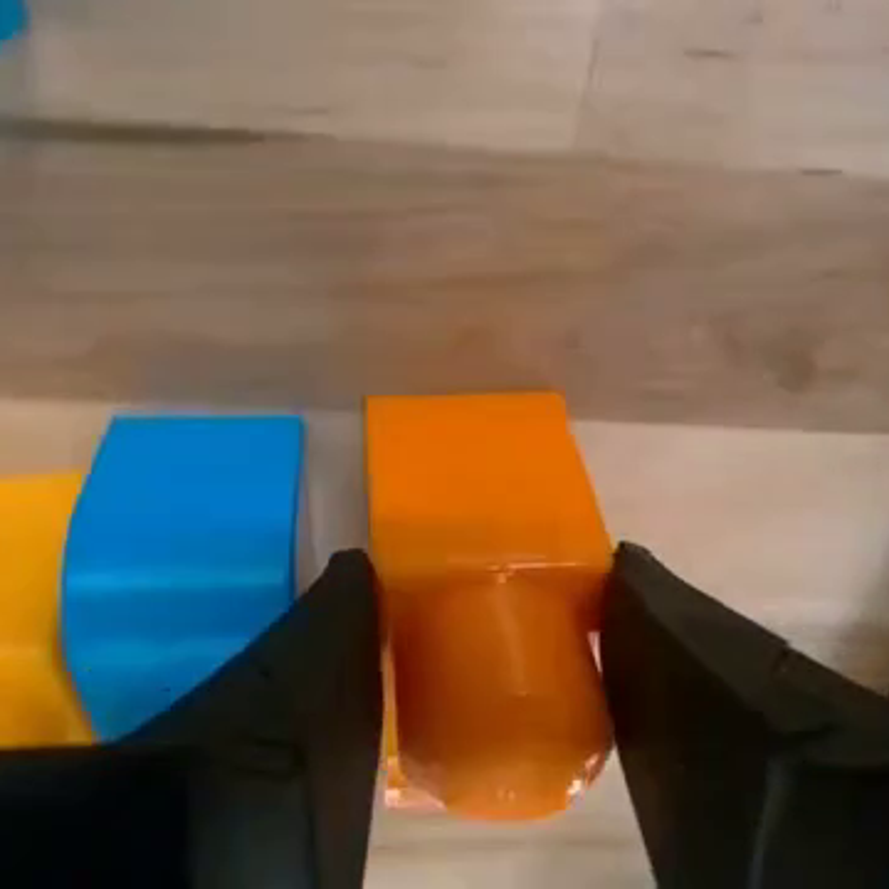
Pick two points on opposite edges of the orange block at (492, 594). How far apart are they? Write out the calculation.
True span ≈ 6.2 cm
Edges: (486, 392), (499, 817)
Span in pixels = √((499 − 486)² + (817 − 392)²) = 425 px
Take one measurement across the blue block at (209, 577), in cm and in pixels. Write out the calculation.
True span ≈ 3.0 cm
Edges: (63, 571), (295, 582)
Span in pixels = √((295 − 63)² + (582 − 571)²) = 232 px
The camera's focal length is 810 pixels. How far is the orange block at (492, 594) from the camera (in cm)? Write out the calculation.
Distance from the camera = focal length × true span / span in pixels = 810 × 6.2 / 425 = 11.8 cm
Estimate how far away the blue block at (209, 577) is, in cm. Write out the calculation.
Distance from the camera = focal length × true span / span in pixels = 810 × 3.0 / 232 = 10.5 cm
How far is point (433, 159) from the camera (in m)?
0.108
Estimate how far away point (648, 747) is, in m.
0.085
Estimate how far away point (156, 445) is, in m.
0.122
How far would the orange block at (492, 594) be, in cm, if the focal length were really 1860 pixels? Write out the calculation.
Distance from the camera = focal length × true span / span in pixels = 1860 × 6.2 / 425 = 27.1 cm
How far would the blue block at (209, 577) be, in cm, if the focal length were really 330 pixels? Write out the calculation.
Distance from the camera = focal length × true span / span in pixels = 330 × 3.0 / 232 = 4.3 cm
